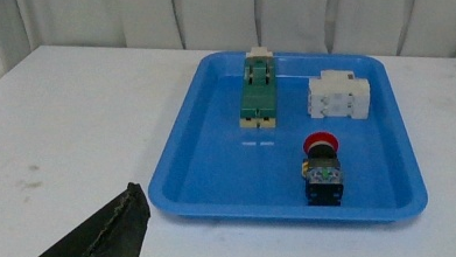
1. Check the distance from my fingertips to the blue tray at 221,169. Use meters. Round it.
0.42
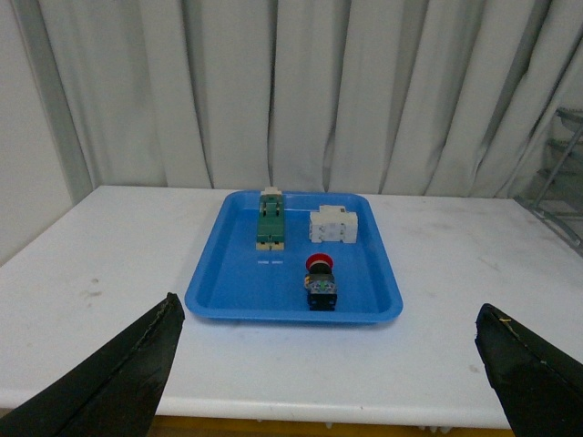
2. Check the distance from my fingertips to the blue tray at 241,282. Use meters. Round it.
0.42
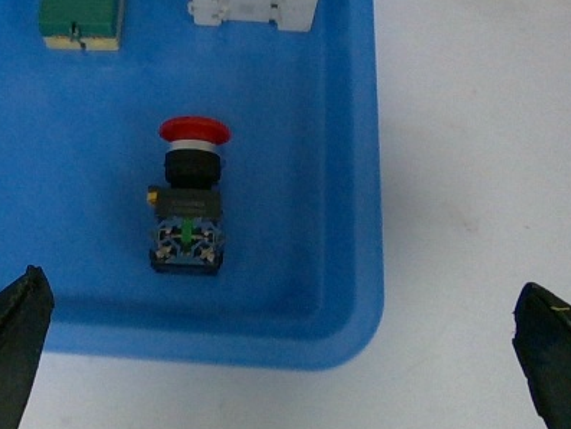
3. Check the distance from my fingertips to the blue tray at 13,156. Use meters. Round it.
0.25
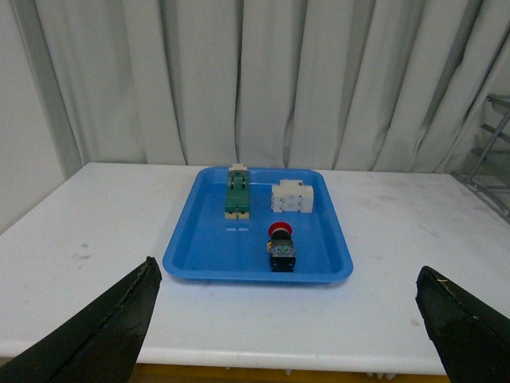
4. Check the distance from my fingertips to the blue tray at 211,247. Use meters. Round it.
0.42
